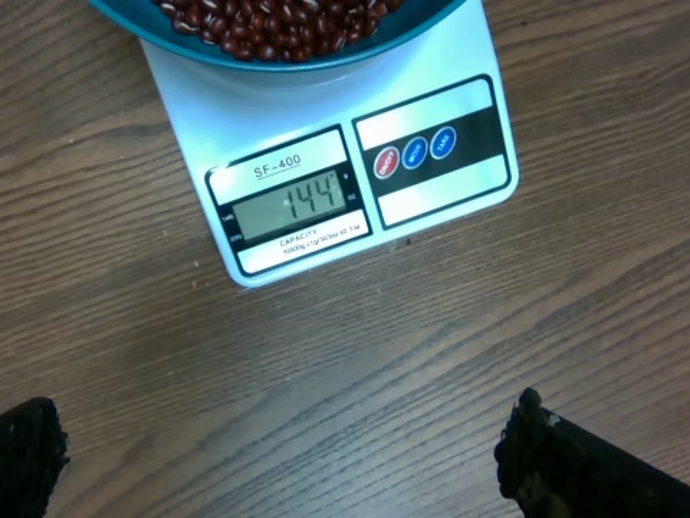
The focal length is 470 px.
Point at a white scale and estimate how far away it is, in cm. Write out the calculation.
Pixel: (345, 156)
Opposite edges: (189, 168), (497, 65)
Apparent size = √((497 − 189)² + (168 − 65)²) = 325 px
Real size ≈ 15.2 cm
Distance = focal length × real size ÷ apparent size = 470 × 15.2 ÷ 325 = 22.0 cm
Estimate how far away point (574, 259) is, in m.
0.26
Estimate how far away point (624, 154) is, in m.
0.25
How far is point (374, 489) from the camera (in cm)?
27.2
